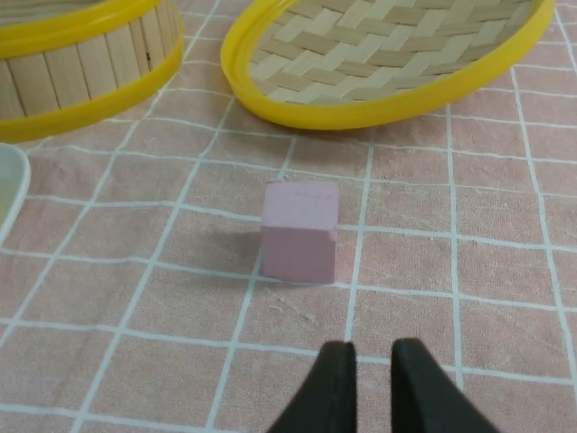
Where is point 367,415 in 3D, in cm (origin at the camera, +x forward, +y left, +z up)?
(23.9, -3.1, -7.9)

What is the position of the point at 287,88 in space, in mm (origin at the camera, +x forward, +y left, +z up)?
(417, 1, 88)

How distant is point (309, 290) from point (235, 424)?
0.245 feet

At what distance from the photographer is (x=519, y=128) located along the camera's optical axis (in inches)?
15.29

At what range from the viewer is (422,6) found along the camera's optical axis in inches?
17.20

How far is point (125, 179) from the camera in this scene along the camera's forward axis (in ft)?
1.172

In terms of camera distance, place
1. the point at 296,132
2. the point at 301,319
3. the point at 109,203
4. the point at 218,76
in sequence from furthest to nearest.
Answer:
1. the point at 218,76
2. the point at 296,132
3. the point at 109,203
4. the point at 301,319

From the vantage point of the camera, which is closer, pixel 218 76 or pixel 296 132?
pixel 296 132

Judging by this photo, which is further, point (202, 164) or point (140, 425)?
point (202, 164)

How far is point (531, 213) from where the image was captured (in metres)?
0.325

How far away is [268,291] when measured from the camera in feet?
0.953

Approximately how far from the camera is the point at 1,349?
10.71 inches

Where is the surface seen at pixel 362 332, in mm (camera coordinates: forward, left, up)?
(270, -33, -52)

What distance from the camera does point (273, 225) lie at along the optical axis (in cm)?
27.2

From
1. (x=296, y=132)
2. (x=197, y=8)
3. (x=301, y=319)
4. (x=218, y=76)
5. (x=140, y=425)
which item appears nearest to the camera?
(x=140, y=425)

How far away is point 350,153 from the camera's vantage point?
0.370 metres

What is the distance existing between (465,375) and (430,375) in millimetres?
169

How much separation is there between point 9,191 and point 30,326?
7.9 centimetres

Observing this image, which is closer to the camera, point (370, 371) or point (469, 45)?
point (370, 371)

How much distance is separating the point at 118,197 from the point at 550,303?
0.766 ft

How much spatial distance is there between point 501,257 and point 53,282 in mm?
219

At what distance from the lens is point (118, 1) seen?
37.4 centimetres

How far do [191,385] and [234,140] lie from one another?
0.570 ft
